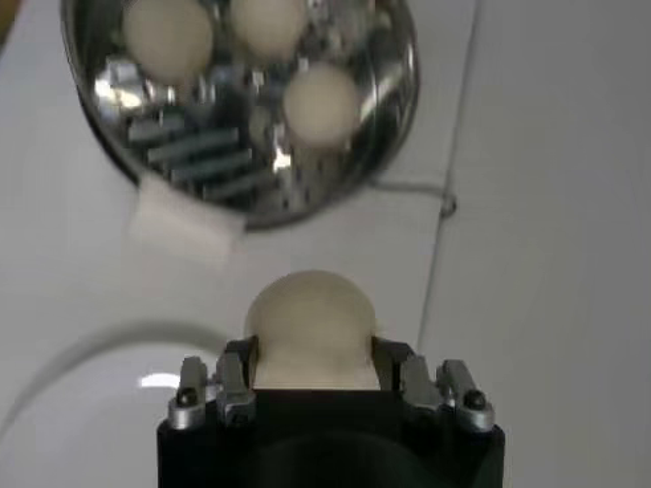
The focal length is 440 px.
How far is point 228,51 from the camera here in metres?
0.406

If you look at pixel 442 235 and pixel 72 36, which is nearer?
pixel 72 36

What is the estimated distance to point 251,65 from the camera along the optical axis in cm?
41.3

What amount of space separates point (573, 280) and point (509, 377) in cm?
20.0

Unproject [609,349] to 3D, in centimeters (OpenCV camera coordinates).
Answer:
(46.3, 17.3, 73.8)

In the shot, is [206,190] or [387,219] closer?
[206,190]

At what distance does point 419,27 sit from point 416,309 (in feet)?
1.418

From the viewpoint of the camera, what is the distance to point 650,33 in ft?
2.860

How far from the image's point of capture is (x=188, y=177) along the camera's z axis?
0.380 meters

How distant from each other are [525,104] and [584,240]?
246mm

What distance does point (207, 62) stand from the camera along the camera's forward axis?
1.263 feet

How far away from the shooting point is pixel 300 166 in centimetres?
42.1

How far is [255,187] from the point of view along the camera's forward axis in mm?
402

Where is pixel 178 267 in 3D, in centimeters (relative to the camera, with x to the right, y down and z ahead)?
(-17.7, 2.8, 51.0)

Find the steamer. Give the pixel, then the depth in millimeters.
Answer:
(375,134), 404 millimeters

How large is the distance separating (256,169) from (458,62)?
18.08 inches

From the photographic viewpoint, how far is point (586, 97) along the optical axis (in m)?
0.787

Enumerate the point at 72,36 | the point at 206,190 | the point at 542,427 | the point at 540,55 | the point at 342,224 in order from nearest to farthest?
1. the point at 72,36
2. the point at 206,190
3. the point at 342,224
4. the point at 542,427
5. the point at 540,55
